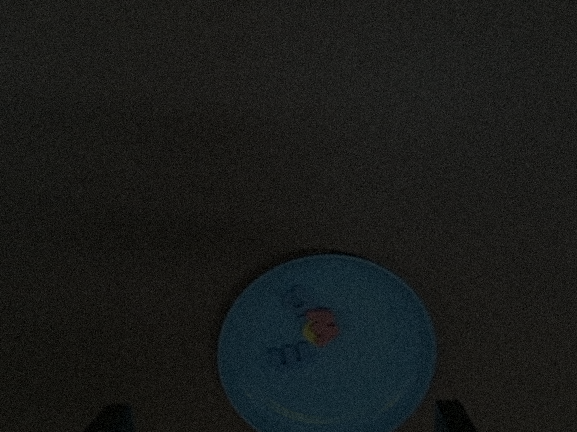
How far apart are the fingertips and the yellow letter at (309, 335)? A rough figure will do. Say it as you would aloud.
Thirty-one centimetres.
